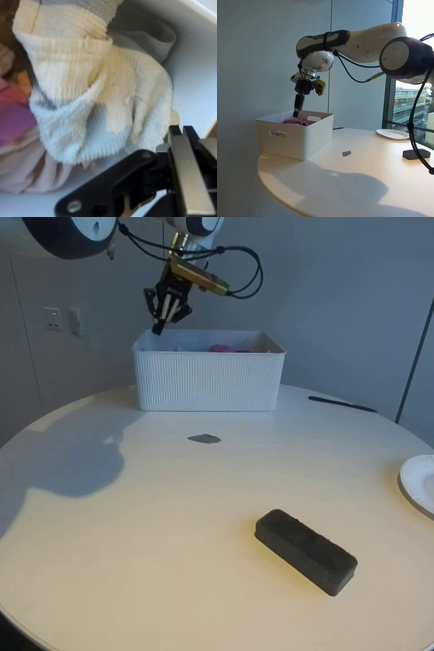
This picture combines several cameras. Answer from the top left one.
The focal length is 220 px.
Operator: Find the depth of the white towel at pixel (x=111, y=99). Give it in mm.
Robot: 241
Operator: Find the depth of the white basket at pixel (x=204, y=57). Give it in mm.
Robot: 229
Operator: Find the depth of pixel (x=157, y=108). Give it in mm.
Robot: 261
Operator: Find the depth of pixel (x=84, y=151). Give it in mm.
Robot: 247
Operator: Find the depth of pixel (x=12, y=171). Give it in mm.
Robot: 293
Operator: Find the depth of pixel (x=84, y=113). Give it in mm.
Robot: 225
